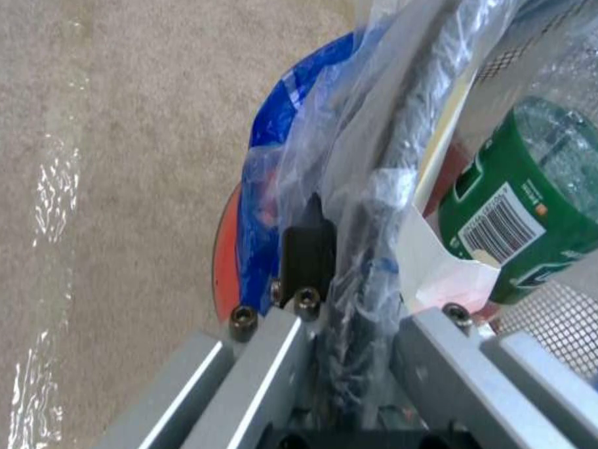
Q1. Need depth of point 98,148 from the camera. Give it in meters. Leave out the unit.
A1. 0.427

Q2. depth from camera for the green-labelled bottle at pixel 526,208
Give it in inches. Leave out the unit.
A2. 5.0

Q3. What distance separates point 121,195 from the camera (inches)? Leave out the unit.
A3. 16.7

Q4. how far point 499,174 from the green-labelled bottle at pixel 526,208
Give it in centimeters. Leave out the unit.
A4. 1.4

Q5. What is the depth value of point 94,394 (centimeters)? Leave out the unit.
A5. 35.1

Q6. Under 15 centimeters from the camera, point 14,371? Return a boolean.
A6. False

